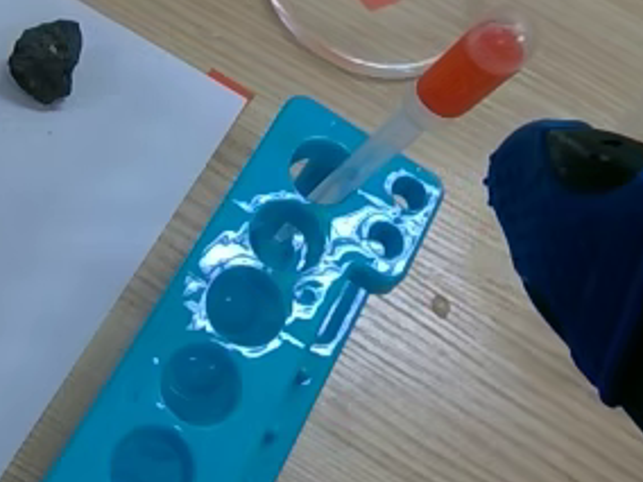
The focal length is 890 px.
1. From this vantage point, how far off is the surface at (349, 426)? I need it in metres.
roughly 0.283 m
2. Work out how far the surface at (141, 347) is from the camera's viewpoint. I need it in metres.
roughly 0.257 m
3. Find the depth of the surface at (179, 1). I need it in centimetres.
roughly 32.2 cm
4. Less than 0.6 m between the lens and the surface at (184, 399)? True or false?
true
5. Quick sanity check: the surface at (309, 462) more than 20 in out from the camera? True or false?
false
